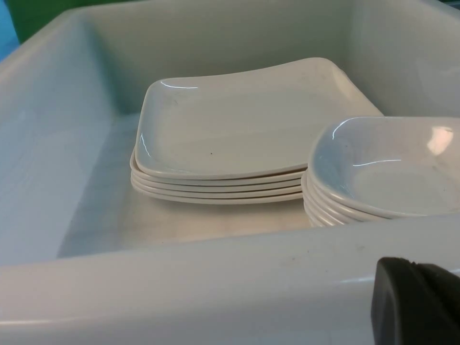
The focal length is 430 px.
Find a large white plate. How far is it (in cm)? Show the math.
Position in the image: (231, 126)
Edge pixels: (136, 138), (372, 104)
Size in the image = √((372 - 136)² + (138 - 104)²) = 238 px
Real size ≈ 23.3 cm
Depth = focal length · real size / size in the image = 430 · 23.3 / 238 = 42.1 cm
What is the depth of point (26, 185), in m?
0.332
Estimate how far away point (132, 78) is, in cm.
55.9
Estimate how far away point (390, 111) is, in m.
0.466
